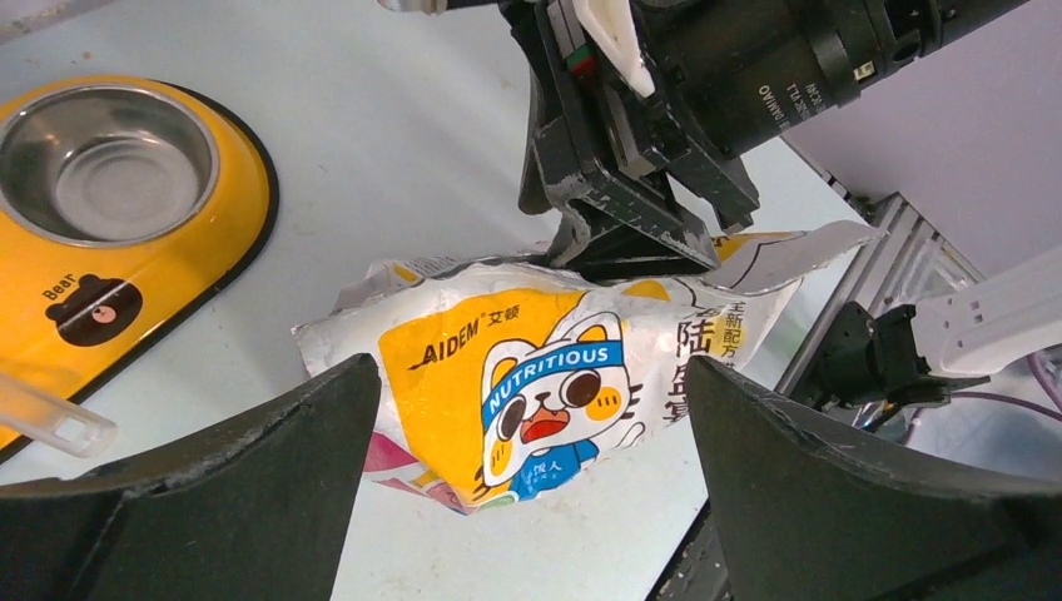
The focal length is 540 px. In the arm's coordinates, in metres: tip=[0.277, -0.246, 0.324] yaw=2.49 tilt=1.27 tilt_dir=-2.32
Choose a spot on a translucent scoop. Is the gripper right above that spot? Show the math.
Translucent scoop: at (45, 418)
Going straight down, the gripper lands at: (461, 423)
Error right in the image ≈ -0.221 m
Error up in the image ≈ 0.014 m
Image right, in the arm's axes = (cos(yaw), sin(yaw)) = (cos(2.49), sin(2.49)) = (-0.795, 0.606)
Image up, in the arm's axes = (-sin(yaw), cos(yaw)) = (-0.606, -0.795)
Move = error right × image right + error up × image up = -0.221 × (-0.795, 0.606) + 0.014 × (-0.606, -0.795) = (0.167, -0.145) m
New position = tip + move = (0.277, -0.246) + (0.167, -0.145) = (0.444, -0.391) m
Length of the move = √(0.167² + (-0.145)²) = 0.221 m
Lined up (within 0.02 m)? 0.221 ≥ 0.02, so no
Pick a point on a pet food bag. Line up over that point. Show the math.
Pet food bag: at (532, 357)
Going straight down, the gripper lands at: (461, 423)
Error right in the image ≈ 0.037 m
Error up in the image ≈ 0.037 m
Image right, in the arm's axes = (cos(yaw), sin(yaw)) = (cos(2.49), sin(2.49)) = (-0.795, 0.606)
Image up, in the arm's axes = (-sin(yaw), cos(yaw)) = (-0.606, -0.795)
Move = error right × image right + error up × image up = 0.037 × (-0.795, 0.606) + 0.037 × (-0.606, -0.795) = (-0.052, -0.007) m
New position = tip + move = (0.277, -0.246) + (-0.052, -0.007) = (0.225, -0.253) m
Length of the move = √((-0.052)² + (-0.007)²) = 0.052 m
Lined up to begin with (within 0.02 m)? 0.052 ≥ 0.02, so no
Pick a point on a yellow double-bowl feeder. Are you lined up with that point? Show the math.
Yellow double-bowl feeder: at (138, 175)
Going straight down, the gripper lands at: (461, 423)
Error right in the image ≈ -0.242 m
Error up in the image ≈ 0.219 m
Image right, in the arm's axes = (cos(yaw), sin(yaw)) = (cos(2.49), sin(2.49)) = (-0.795, 0.606)
Image up, in the arm's axes = (-sin(yaw), cos(yaw)) = (-0.606, -0.795)
Move = error right × image right + error up × image up = -0.242 × (-0.795, 0.606) + 0.219 × (-0.606, -0.795) = (0.060, -0.321) m
New position = tip + move = (0.277, -0.246) + (0.060, -0.321) = (0.337, -0.567) m
Length of the move = √(0.060² + (-0.321)²) = 0.327 m
Lined up (within 0.02 m)? 0.327 ≥ 0.02, so no
